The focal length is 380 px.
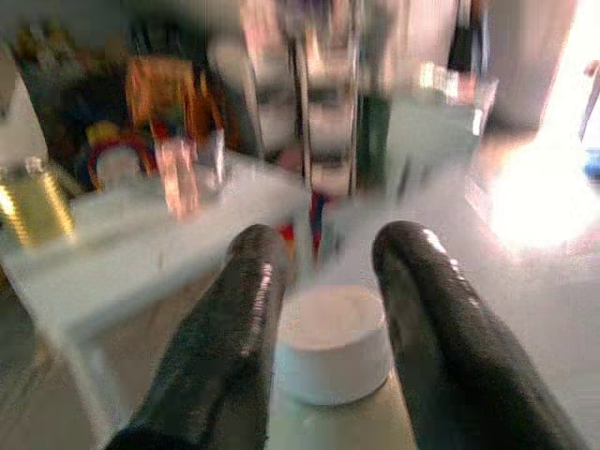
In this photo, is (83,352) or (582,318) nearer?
(582,318)

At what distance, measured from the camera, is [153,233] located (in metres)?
0.930

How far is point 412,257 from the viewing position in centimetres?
8.1

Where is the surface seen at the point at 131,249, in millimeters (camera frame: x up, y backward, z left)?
(-63, -882, 393)

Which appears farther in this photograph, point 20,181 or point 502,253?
point 20,181

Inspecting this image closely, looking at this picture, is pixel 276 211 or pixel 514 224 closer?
pixel 514 224

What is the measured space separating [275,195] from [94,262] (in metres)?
0.476

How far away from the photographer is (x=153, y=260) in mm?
845

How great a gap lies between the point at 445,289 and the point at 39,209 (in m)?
1.059

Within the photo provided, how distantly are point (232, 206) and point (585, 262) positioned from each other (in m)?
0.808

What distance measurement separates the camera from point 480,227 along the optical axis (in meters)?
0.398

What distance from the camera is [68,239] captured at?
93.8 centimetres

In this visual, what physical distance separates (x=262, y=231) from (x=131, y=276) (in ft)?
2.630

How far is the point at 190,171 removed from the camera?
3.097 feet

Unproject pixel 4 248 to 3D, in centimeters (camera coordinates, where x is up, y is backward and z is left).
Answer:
(-6.4, -92.4, 72.4)

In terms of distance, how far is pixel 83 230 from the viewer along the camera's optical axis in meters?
0.968

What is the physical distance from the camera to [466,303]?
0.217 ft

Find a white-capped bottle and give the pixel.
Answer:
(333, 342)
